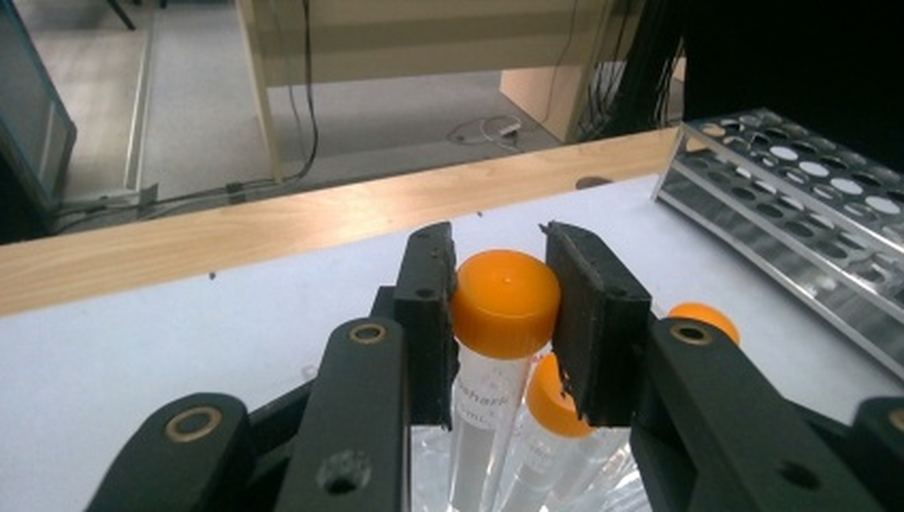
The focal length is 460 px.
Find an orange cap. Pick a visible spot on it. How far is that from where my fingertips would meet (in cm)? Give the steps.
Where the fingertips would meet: pixel (492, 264), depth ~ 11.2 cm
Orange cap: pixel (551, 404), depth ~ 10.1 cm
Forward = object depth - fingertip depth = 10.1 - 11.2 = -1.1 cm
Right of the fingertips ~ 1.2 cm
Down from the fingertips ~ 3.0 cm
Total distance = sqrt(forward**2 + right**2 + down**2) = sqrt((-1.1)**2 + 1.2**2 + 3.0**2) = 3.4 cm
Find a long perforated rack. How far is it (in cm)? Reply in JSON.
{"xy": [826, 203], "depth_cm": 29.1}
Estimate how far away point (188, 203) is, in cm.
145.5
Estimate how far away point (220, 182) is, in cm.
155.4
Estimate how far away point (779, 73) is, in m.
1.015
